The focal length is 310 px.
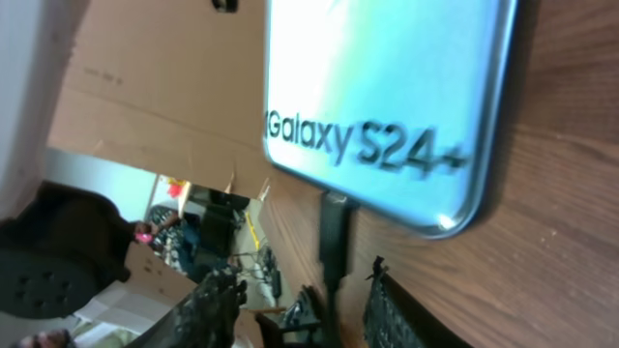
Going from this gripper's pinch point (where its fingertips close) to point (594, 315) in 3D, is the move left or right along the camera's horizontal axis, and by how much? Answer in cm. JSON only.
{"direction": "right", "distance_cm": 21.6}

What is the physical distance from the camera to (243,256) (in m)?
3.148

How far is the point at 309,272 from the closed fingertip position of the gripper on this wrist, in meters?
0.537

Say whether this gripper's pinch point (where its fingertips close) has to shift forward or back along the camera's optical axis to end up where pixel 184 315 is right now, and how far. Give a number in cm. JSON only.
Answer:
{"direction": "back", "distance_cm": 3.0}

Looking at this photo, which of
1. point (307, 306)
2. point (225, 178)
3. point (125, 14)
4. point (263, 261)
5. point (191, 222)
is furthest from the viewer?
point (191, 222)

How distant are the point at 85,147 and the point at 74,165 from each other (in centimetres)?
306.1

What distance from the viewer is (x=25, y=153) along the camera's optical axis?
0.196m

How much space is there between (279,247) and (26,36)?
0.653 meters

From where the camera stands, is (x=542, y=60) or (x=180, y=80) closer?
(x=542, y=60)

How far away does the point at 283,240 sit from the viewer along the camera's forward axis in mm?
750

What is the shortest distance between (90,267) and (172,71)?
2.063 ft

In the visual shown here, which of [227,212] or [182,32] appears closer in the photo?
[182,32]

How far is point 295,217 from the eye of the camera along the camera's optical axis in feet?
2.380

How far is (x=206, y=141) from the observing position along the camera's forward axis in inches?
32.96

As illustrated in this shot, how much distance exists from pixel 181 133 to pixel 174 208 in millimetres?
3076

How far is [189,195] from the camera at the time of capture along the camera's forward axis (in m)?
3.522

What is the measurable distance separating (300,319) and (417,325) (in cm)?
51.3

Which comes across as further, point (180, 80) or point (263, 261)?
point (263, 261)

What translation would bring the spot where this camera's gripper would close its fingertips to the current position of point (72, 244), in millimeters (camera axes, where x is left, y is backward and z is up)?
(171, -132, -18)

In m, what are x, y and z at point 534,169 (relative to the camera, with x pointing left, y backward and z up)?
(-0.219, -0.298, 0.003)

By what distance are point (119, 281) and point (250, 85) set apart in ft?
2.190

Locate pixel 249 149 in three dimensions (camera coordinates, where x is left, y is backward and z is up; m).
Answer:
(0.163, -0.892, 0.066)

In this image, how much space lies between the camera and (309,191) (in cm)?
69.4

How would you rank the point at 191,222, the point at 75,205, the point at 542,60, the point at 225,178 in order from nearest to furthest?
the point at 75,205, the point at 542,60, the point at 225,178, the point at 191,222

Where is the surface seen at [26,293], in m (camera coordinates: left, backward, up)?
(0.197, -0.219, -0.085)

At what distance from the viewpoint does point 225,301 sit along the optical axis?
0.082 meters

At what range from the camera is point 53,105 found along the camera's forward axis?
194mm
